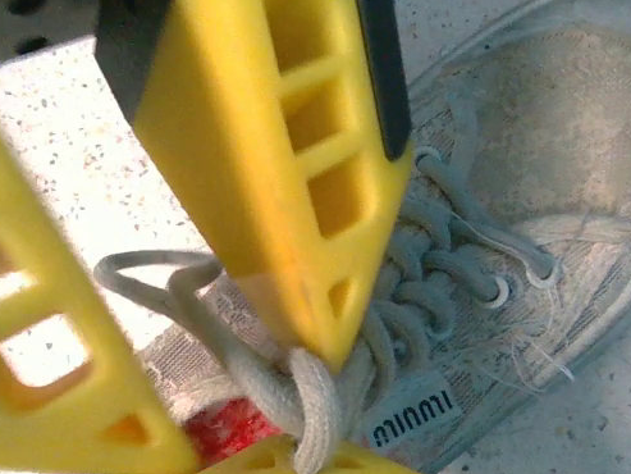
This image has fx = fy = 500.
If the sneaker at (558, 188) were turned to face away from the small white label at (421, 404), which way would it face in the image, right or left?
Right.
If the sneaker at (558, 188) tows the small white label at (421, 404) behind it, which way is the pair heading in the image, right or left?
Right.
